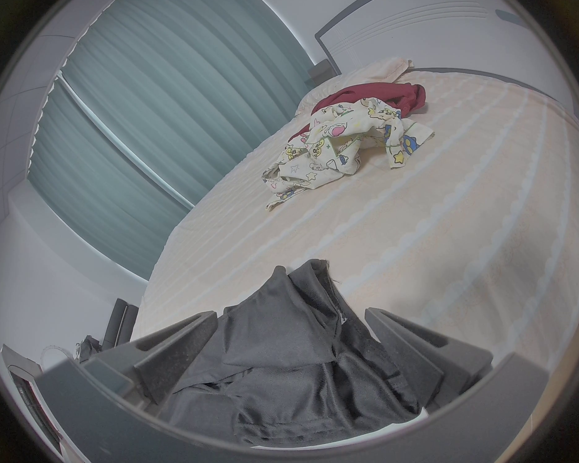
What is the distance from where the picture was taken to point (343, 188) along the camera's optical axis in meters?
0.281

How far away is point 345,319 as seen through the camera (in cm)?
15.6

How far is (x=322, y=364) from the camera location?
12.5 centimetres

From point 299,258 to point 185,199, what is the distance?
5.414 ft

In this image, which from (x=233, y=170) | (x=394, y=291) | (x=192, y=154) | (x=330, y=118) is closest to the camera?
(x=394, y=291)

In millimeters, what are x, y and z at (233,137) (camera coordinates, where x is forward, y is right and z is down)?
(1264, -500, -840)

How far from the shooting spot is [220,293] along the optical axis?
31.7 cm

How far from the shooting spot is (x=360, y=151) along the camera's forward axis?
31.6 centimetres

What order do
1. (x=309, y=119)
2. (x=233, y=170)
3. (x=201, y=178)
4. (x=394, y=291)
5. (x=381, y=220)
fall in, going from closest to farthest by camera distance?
1. (x=394, y=291)
2. (x=381, y=220)
3. (x=309, y=119)
4. (x=233, y=170)
5. (x=201, y=178)

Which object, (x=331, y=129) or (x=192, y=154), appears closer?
(x=331, y=129)

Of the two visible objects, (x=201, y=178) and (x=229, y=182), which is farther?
(x=201, y=178)

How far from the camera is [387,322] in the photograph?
0.066m

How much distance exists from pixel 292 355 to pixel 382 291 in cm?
11.6

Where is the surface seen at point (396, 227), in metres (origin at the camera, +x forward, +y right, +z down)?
(0.182, 0.137, -0.005)

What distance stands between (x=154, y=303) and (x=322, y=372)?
2.701 ft

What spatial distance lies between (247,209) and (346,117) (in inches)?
14.21

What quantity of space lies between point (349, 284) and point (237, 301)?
0.203 meters

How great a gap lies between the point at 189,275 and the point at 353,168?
0.563 m

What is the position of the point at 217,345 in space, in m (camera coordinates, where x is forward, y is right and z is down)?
(0.211, -0.116, 0.186)

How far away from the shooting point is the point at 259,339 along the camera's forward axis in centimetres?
17.5

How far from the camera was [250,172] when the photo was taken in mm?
755

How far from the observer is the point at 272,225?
1.139ft
